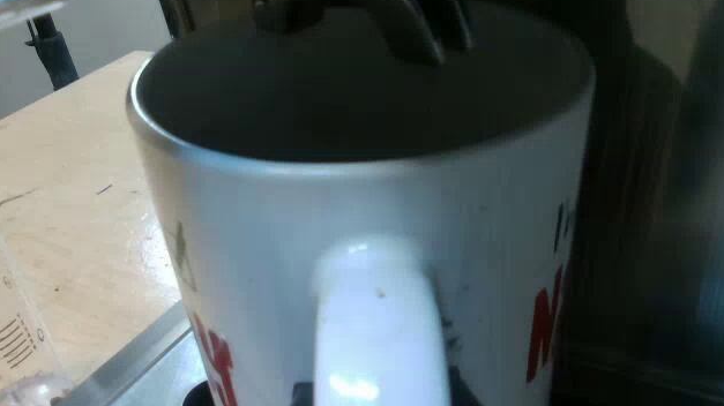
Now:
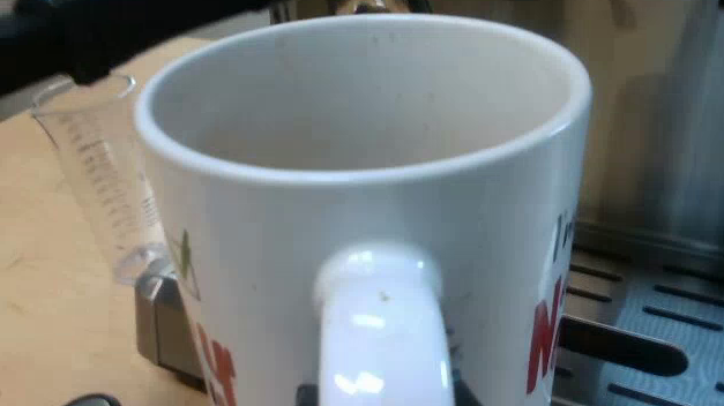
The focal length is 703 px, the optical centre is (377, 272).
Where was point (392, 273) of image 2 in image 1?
moved
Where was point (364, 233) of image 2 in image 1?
moved
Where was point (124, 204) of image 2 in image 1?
out of view
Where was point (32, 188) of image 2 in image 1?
out of view
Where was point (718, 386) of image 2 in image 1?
out of view
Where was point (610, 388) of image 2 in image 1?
out of view
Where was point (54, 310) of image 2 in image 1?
out of view
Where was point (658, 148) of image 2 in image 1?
out of view
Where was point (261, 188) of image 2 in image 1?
moved
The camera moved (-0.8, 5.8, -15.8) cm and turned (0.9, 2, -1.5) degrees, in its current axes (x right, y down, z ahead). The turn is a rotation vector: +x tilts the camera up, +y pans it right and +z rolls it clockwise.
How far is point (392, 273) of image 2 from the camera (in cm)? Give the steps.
In image 1: it moved, so can't triangulate
Depth by eye ≈ 10.7 cm
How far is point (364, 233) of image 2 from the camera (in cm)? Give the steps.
In image 1: it moved, so can't triangulate
Depth by eye ≈ 11.1 cm
